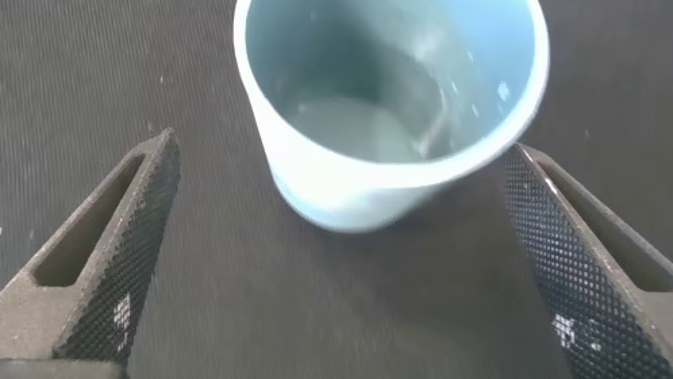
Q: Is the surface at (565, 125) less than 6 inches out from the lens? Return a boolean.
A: False
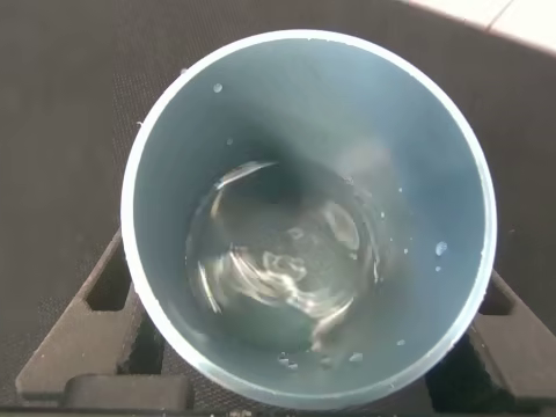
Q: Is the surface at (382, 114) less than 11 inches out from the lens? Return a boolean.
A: True
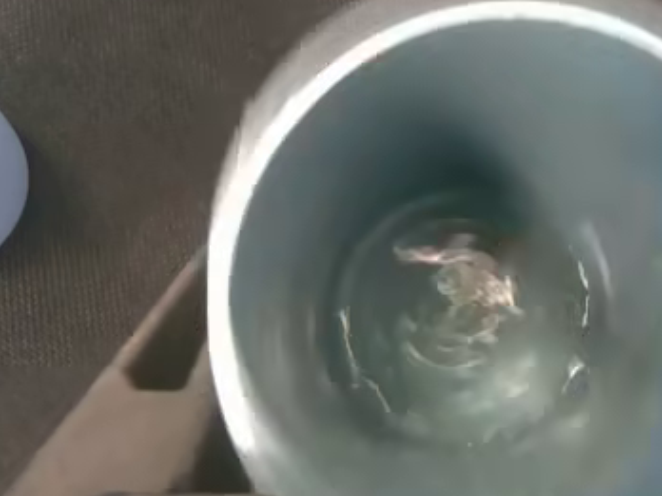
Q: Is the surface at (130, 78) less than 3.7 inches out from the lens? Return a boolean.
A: False
